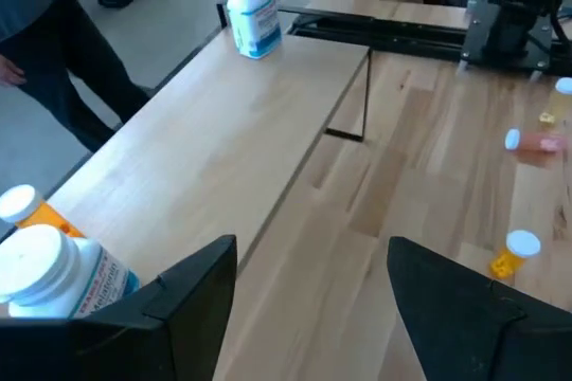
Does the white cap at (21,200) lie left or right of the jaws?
Left.
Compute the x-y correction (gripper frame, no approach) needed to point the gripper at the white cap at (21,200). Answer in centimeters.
Left 18.7 centimeters; down 2.6 centimeters.
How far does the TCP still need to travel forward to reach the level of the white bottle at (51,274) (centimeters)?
Roughly 4.6 centimeters.
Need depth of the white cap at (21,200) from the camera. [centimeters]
Roughly 22.5 centimeters.
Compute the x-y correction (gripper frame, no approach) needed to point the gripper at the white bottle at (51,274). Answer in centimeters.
Left 12.6 centimeters; down 3.9 centimeters.
